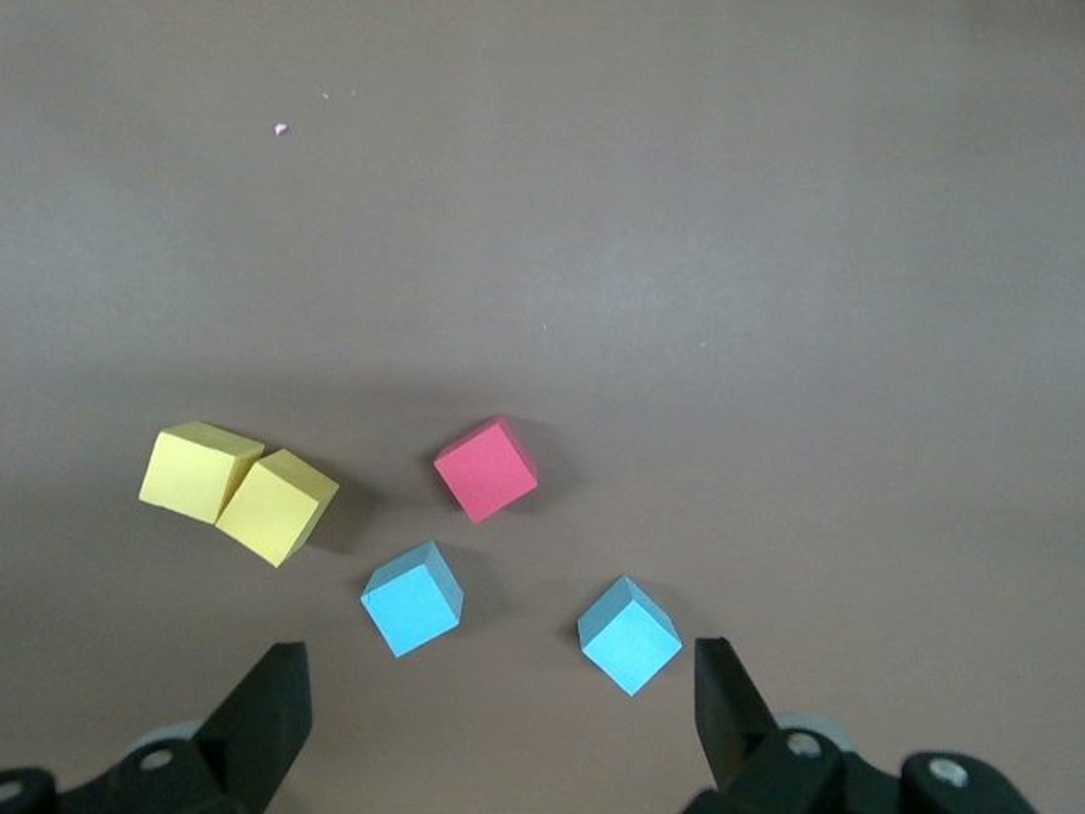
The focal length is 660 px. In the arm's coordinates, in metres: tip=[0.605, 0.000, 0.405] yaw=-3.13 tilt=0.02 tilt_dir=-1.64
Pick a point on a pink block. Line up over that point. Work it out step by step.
Pink block: pixel (487, 467)
Going straight down, the gripper lands at: (529, 432)
Gap right in the picture ≈ -0.033 m
Gap up in the picture ≈ -0.020 m
Picture right, in the arm's axes = (cos(yaw), sin(yaw)) = (cos(-3.13), sin(-3.13)) = (-1.000, -0.012)
Picture up, in the arm's axes = (-sin(yaw), cos(yaw)) = (0.012, -1.000)
Move = gap right · picture right + gap up · picture up = -0.033 · (-1.000, -0.012) + (-0.020) · (0.012, -1.000) = (0.033, 0.020) m
New position = tip + move = (0.605, 0.000) + (0.033, 0.020) = (0.638, 0.020) m
Length of the move = √(0.033² + 0.020²) = 0.039 m
Lined up already (within 0.02 m)? 0.039 ≥ 0.02, so no
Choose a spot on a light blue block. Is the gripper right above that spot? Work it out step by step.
Light blue block: pixel (412, 597)
Going straight down, the gripper lands at: (529, 432)
Gap right in the picture ≈ -0.095 m
Gap up in the picture ≈ -0.124 m
Picture right, in the arm's axes = (cos(yaw), sin(yaw)) = (cos(-3.13), sin(-3.13)) = (-1.000, -0.012)
Picture up, in the arm's axes = (-sin(yaw), cos(yaw)) = (0.012, -1.000)
Move = gap right · picture right + gap up · picture up = -0.095 · (-1.000, -0.012) + (-0.124) · (0.012, -1.000) = (0.094, 0.125) m
New position = tip + move = (0.605, 0.000) + (0.094, 0.125) = (0.699, 0.125) m
Length of the move = √(0.094² + 0.125²) = 0.156 m
Lined up (within 0.02 m)? 0.156 ≥ 0.02, so no
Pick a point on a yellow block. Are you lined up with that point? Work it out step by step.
Yellow block: pixel (197, 467)
Going straight down, the gripper lands at: (529, 432)
Gap right in the picture ≈ -0.258 m
Gap up in the picture ≈ -0.015 m
Picture right, in the arm's axes = (cos(yaw), sin(yaw)) = (cos(-3.13), sin(-3.13)) = (-1.000, -0.012)
Picture up, in the arm's axes = (-sin(yaw), cos(yaw)) = (0.012, -1.000)
Move = gap right · picture right + gap up · picture up = -0.258 · (-1.000, -0.012) + (-0.015) · (0.012, -1.000) = (0.258, 0.018) m
New position = tip + move = (0.605, 0.000) + (0.258, 0.018) = (0.863, 0.018) m
Length of the move = √(0.258² + 0.018²) = 0.259 m
Lined up (within 0.02 m)? 0.259 ≥ 0.02, so no
